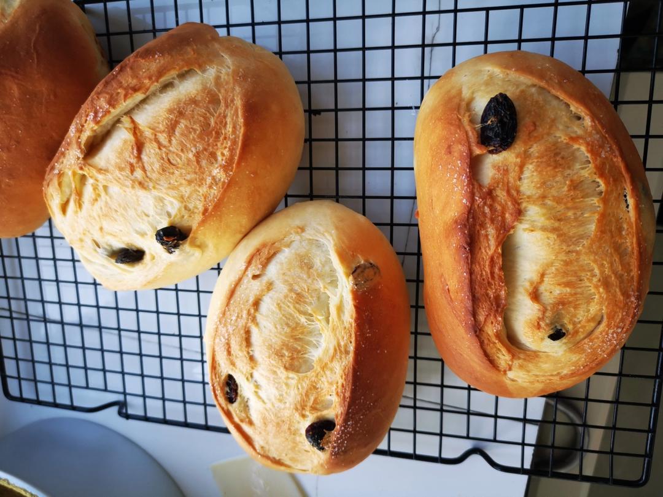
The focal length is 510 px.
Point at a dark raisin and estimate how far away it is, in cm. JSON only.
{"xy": [498, 124], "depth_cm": 20.4}
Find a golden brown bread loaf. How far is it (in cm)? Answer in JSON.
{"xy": [528, 224], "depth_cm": 21.1}
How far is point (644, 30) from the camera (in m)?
0.24
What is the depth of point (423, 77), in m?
0.26
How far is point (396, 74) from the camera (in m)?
0.27
